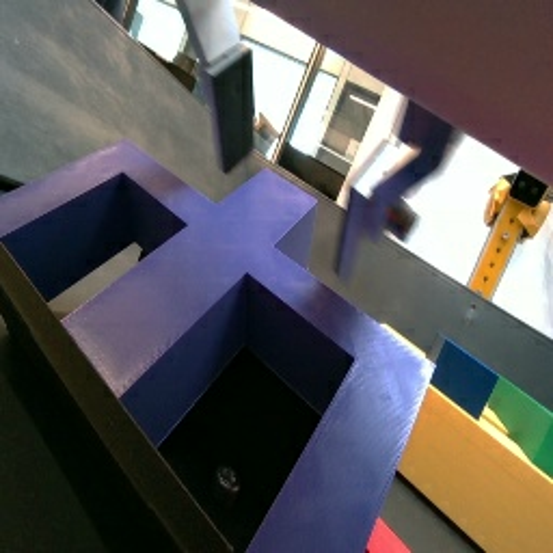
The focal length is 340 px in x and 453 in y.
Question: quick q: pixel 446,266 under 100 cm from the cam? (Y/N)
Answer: Y

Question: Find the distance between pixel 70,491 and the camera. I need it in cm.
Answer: Somewhere near 9.7 cm.

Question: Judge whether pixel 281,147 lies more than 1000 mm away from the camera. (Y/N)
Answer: Y

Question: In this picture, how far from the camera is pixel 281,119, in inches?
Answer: 119.0 in from the camera.

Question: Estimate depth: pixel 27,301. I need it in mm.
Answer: 89 mm.

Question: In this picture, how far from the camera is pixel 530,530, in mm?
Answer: Maybe 202 mm.

